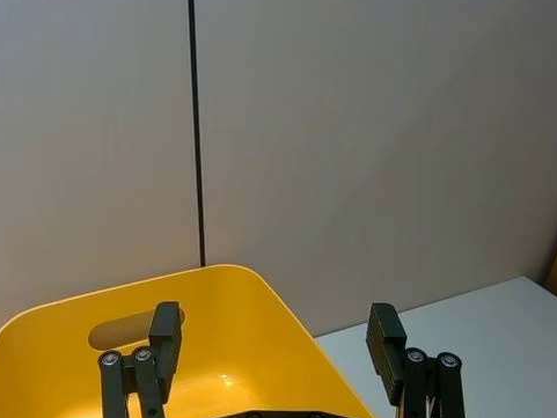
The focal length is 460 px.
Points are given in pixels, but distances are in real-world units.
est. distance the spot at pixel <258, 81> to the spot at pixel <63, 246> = 18.6 cm
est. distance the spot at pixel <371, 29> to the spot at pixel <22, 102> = 25.0 cm
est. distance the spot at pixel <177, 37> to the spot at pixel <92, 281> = 19.2 cm
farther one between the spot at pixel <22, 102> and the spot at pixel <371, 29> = The spot at pixel <371, 29>
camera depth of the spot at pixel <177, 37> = 29.3 cm
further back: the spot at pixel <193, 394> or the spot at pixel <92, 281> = The spot at pixel <193, 394>
